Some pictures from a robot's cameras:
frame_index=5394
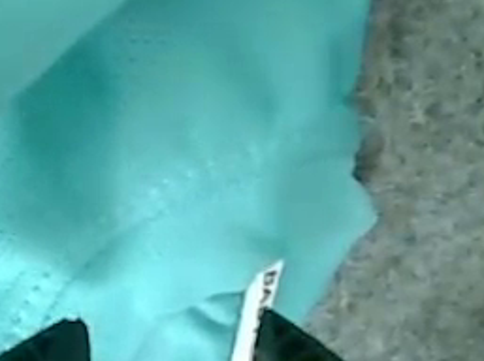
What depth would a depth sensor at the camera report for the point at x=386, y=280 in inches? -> It's roughly 6.8 inches from the lens.
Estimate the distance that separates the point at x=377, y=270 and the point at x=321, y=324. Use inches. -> Just about 0.6 inches.
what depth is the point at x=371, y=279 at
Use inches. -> 6.8 inches.
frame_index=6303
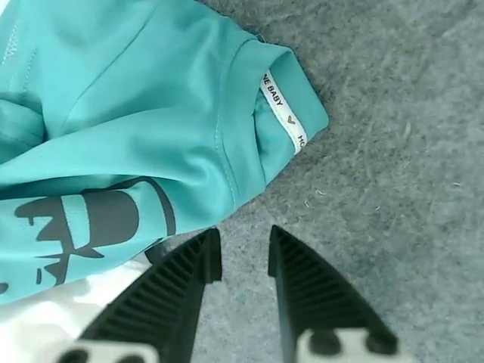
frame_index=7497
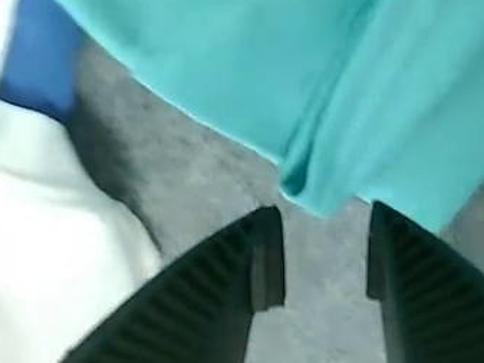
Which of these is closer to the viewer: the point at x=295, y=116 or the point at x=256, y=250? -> The point at x=256, y=250, by the look of it.
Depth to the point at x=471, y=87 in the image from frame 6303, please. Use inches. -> It's about 7.8 inches away.
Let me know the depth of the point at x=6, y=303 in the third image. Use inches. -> About 7.7 inches.
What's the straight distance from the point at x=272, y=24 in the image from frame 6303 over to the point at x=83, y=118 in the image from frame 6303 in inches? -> The distance is about 4.6 inches.
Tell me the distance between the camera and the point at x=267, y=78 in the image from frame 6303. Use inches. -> I'd say 7.1 inches.
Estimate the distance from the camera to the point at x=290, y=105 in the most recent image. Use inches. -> That's 7.2 inches.
